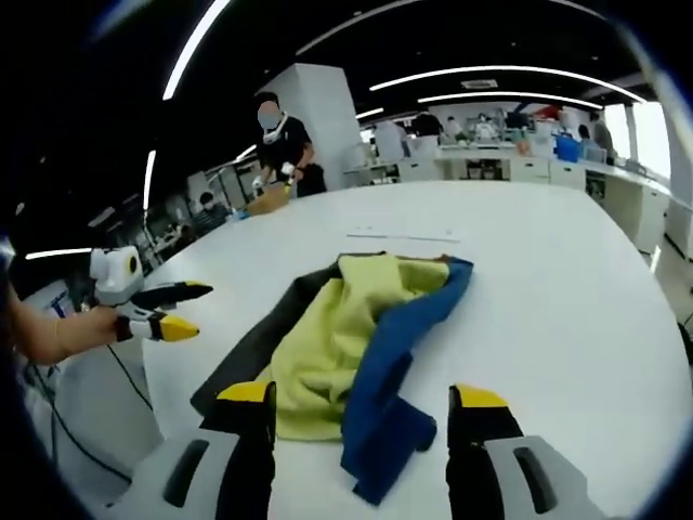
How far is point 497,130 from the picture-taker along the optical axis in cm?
386.3

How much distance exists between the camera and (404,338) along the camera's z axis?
0.196 meters

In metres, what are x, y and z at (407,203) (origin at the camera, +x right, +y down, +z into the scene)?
(0.164, -0.252, 0.721)

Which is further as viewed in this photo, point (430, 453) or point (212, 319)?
point (212, 319)

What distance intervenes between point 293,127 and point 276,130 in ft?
0.432

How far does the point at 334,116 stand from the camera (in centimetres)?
253.9

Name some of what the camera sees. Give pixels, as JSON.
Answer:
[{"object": "white table", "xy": [563, 293]}]

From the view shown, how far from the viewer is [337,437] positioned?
6.57 inches

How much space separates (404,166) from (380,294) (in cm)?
232.3

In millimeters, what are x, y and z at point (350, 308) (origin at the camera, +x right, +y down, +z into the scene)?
(-8, 28, 223)

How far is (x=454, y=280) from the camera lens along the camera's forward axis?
28.3cm

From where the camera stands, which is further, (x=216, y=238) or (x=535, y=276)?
(x=216, y=238)

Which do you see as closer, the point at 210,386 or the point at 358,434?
the point at 358,434

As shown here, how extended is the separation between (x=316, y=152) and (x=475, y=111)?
15.788ft

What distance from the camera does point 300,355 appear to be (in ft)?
0.670

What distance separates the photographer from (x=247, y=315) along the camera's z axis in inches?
14.82

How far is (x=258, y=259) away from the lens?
24.22 inches

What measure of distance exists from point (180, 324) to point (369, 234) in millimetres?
462
